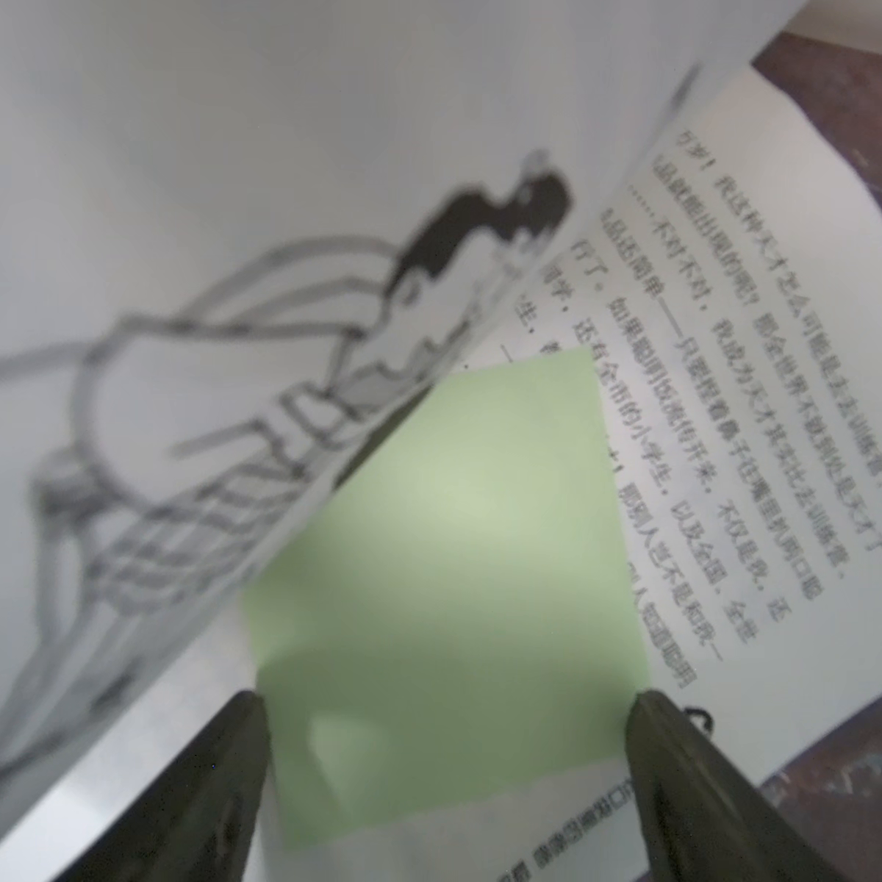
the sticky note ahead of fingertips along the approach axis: 0.015 meters
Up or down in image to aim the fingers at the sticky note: Up
